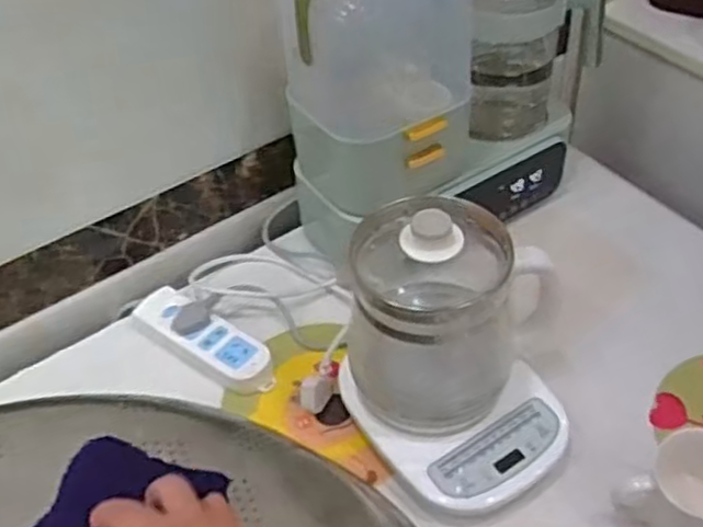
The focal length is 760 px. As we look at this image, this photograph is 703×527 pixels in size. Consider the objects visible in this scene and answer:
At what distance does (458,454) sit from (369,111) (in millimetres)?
341

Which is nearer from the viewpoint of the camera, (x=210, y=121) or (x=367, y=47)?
(x=367, y=47)

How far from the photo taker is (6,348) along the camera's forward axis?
0.82m

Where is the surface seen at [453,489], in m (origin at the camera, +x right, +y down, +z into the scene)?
(0.090, 0.198, 0.658)

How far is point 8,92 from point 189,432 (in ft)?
1.16

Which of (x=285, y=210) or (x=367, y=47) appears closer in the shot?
(x=367, y=47)

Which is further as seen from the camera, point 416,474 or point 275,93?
point 275,93

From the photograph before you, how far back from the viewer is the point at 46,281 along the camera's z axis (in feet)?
2.68

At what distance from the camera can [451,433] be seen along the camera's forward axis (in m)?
0.68

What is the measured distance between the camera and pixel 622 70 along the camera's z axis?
1049mm

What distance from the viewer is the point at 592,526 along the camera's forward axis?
661 millimetres

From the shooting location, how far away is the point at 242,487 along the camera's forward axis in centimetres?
54.1

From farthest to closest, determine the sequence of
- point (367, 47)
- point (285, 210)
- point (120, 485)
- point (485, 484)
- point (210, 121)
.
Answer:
1. point (285, 210)
2. point (210, 121)
3. point (367, 47)
4. point (485, 484)
5. point (120, 485)

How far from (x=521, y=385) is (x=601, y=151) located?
0.48m

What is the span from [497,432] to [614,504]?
12.1 centimetres

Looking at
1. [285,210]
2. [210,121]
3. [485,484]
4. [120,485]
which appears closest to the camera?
[120,485]

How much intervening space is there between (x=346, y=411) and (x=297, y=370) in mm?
74

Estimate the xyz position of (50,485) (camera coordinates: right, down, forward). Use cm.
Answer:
(-20.2, 15.2, 54.0)

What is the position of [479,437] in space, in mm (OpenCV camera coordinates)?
(117, 159, 683)

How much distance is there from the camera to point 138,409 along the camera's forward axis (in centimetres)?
61.2

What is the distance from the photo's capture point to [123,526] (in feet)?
1.53

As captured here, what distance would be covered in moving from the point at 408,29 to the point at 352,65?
0.288 ft

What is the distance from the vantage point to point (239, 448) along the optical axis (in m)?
0.58
